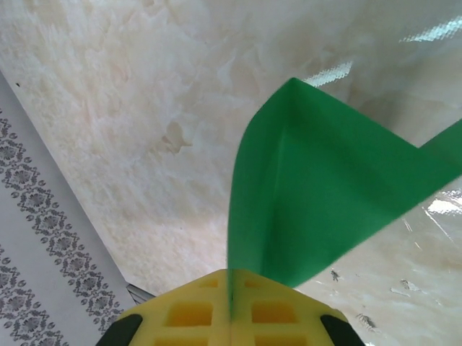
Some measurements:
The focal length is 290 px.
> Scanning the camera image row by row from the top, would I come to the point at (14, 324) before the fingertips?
No.
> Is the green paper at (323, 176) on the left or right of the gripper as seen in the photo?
I'm going with right.
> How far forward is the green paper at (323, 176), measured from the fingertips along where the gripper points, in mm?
Around 70 millimeters to go.
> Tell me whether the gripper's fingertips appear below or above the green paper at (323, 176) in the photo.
The gripper's fingertips appear below the green paper at (323, 176) in the photo.
